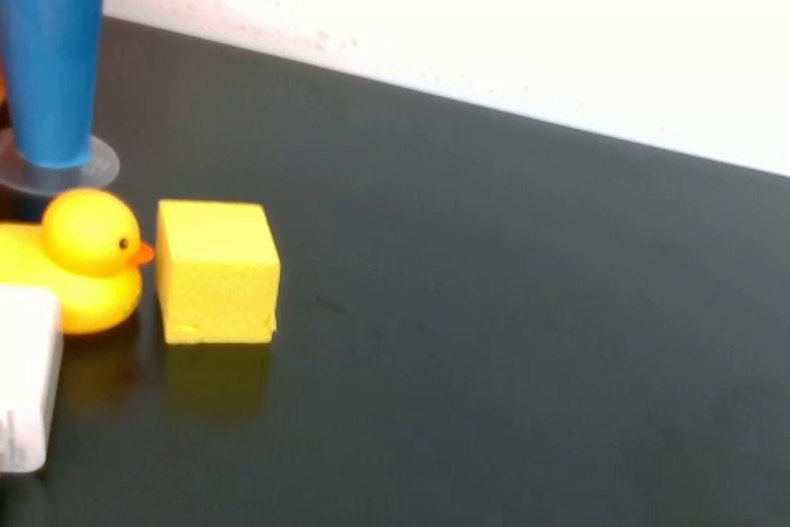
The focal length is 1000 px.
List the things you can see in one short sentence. There is a rubber duck, a yellow foam cube, a blue tapered object with a clear base, and part of a white object.
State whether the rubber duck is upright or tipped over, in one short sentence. The rubber duck is upright.
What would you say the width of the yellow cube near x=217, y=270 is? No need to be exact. Around 52 mm.
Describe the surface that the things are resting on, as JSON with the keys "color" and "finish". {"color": "black", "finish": "slightly reflective"}
